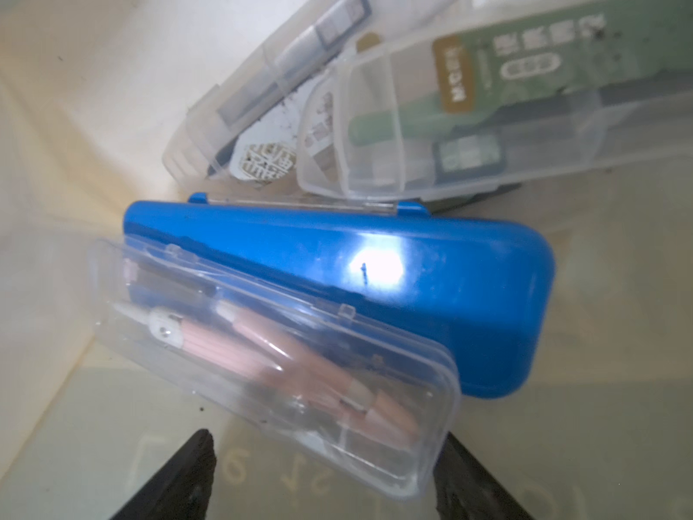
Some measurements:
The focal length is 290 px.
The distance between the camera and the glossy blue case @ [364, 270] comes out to 9.7 centimeters.
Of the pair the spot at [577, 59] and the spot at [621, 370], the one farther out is the spot at [621, 370].
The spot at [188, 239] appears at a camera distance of 11.7 centimeters.
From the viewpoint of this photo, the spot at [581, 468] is 10.8 centimeters away.
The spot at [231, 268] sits 11.3 centimeters from the camera.
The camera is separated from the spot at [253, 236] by 11.1 centimeters.
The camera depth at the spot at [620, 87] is 8.7 centimeters.
